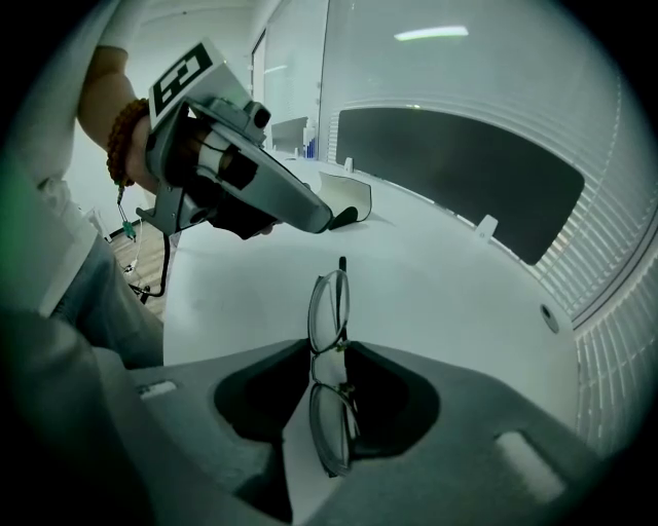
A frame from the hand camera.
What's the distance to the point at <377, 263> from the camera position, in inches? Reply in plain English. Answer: The camera sees the point at <377, 263> at a depth of 7.7 in.
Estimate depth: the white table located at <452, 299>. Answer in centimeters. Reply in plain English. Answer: In this image, the depth of the white table located at <452, 299> is roughly 15.7 cm.
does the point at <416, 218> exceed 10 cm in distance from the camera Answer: Yes
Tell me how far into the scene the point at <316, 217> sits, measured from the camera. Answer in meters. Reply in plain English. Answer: Seen from the camera, the point at <316, 217> lies at a depth of 0.094 m.
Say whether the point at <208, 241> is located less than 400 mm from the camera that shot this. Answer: Yes
